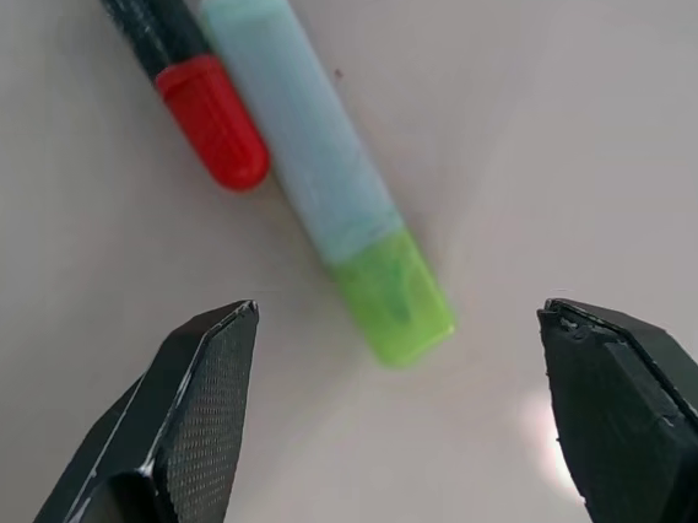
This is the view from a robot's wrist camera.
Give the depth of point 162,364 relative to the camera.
7 centimeters, roughly.
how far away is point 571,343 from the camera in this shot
It's 8 centimeters away.
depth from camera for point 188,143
12 centimeters or so.
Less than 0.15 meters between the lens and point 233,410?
Yes.
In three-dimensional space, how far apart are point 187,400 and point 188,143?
8 centimeters
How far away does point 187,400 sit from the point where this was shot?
It's 6 centimeters away.
